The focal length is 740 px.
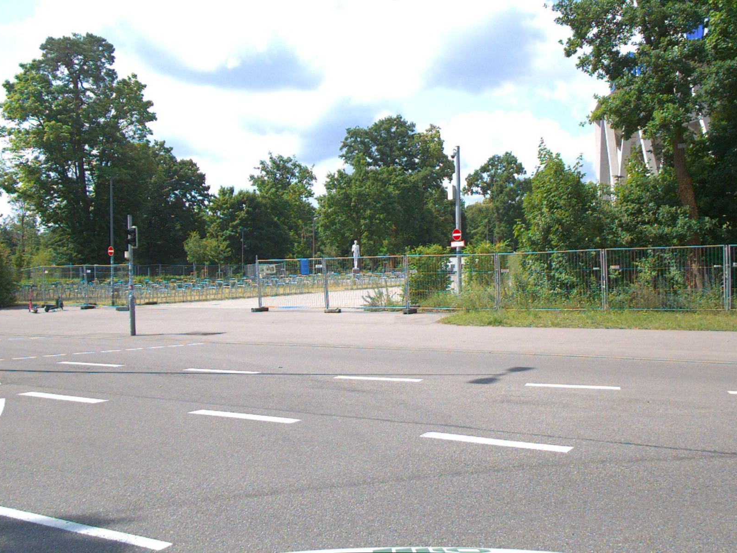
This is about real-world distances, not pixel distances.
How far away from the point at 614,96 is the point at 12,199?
60844 millimetres

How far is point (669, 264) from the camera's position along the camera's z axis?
25241 millimetres

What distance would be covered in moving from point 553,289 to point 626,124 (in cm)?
568

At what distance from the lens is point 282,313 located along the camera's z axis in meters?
28.5

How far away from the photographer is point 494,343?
1709cm

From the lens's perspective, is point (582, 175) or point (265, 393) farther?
point (582, 175)

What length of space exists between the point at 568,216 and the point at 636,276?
120 inches

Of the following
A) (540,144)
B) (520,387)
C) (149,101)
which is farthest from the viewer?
(149,101)

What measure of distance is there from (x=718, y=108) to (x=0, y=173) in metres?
59.9

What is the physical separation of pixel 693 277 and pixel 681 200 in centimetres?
246

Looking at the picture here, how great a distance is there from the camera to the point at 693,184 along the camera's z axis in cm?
2386

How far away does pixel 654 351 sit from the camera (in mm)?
14858

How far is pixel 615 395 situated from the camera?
9.79 metres

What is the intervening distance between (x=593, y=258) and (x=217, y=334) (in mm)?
12266

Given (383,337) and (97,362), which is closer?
(97,362)

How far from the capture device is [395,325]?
22.1 metres

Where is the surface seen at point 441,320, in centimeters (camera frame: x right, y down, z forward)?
(227, 129, 2318)

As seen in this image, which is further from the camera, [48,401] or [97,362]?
[97,362]

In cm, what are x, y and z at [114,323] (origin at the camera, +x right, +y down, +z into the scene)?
(-900, 159, 2677)

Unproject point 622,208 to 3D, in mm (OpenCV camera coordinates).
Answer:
(8735, -2206, 25298)

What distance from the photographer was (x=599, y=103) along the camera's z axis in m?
23.0

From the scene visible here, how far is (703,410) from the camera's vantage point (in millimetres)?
8572

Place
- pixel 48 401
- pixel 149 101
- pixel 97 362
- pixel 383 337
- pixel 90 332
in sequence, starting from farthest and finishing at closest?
pixel 149 101 → pixel 90 332 → pixel 383 337 → pixel 97 362 → pixel 48 401
